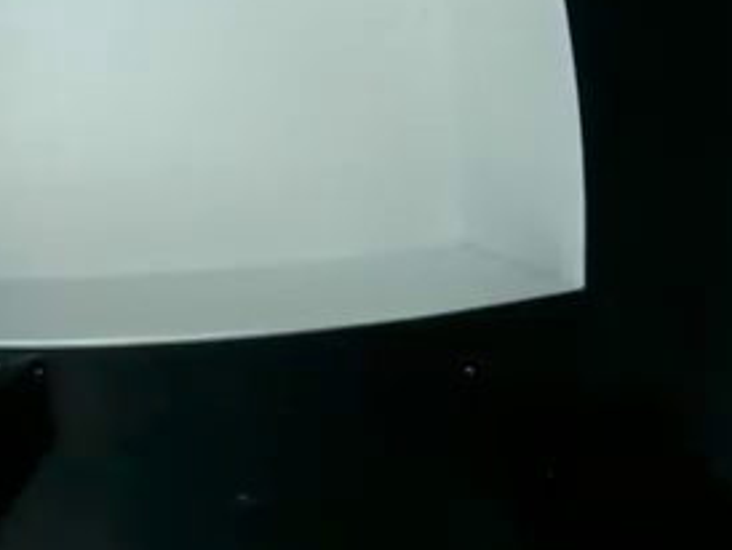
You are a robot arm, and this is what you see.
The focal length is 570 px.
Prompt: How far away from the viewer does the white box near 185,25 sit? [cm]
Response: 30.2 cm.

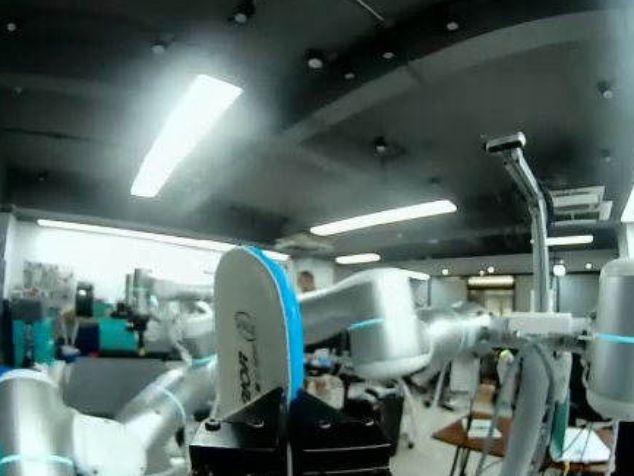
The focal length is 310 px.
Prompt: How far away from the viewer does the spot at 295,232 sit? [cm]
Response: 552.5 cm.

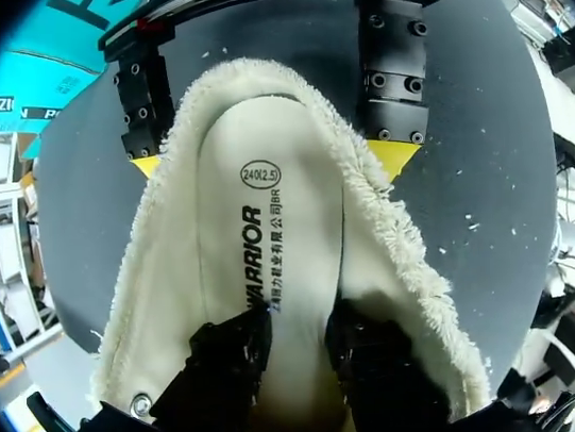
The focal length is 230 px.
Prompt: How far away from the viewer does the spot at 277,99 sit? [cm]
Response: 8.4 cm.

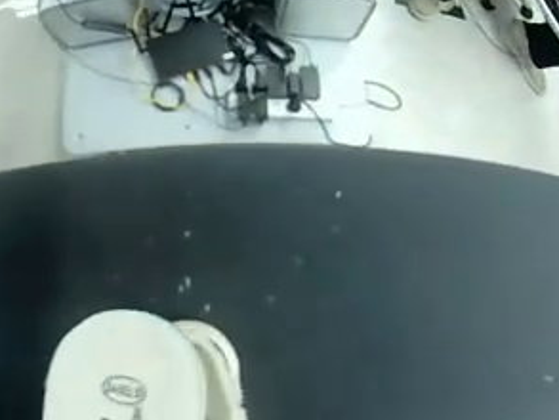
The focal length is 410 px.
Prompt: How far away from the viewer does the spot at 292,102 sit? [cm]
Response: 97.2 cm.

